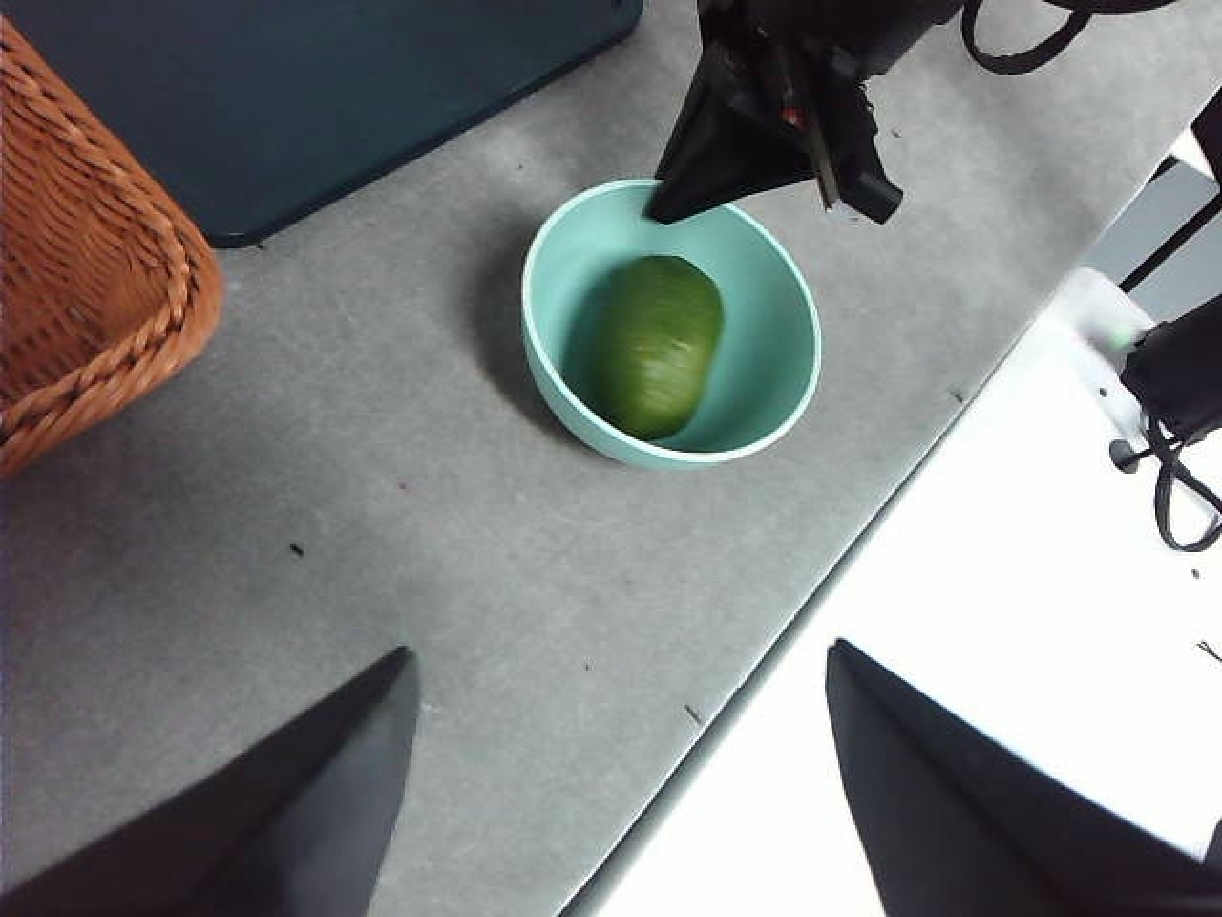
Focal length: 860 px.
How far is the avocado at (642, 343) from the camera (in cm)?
34.7
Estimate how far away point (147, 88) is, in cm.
34.4
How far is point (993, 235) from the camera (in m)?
0.49
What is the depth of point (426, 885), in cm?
28.7
